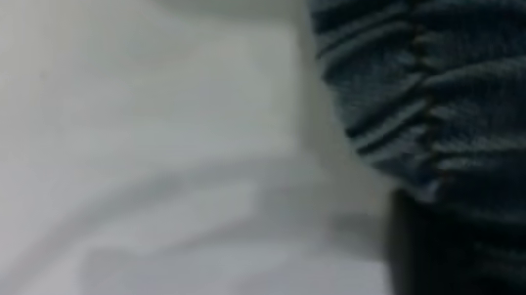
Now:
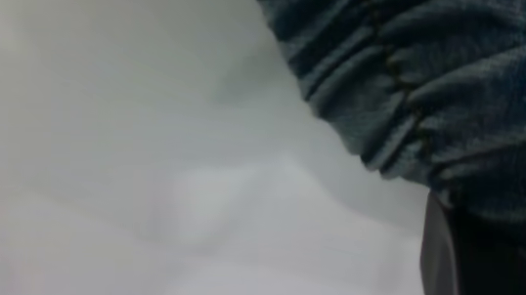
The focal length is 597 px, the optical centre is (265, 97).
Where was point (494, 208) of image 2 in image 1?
on the gripper
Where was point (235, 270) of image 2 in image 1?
out of view
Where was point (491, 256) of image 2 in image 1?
on the gripper
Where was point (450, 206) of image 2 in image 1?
on the gripper
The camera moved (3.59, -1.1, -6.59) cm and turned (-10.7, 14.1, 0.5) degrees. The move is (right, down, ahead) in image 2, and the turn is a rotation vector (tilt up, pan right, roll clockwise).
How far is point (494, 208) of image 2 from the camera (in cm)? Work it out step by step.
In image 1: it moves with the camera, so can't triangulate
Depth ≈ 11.5 cm
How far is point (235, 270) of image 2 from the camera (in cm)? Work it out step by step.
In image 1: out of view, so can't triangulate
Depth ≈ 19.4 cm
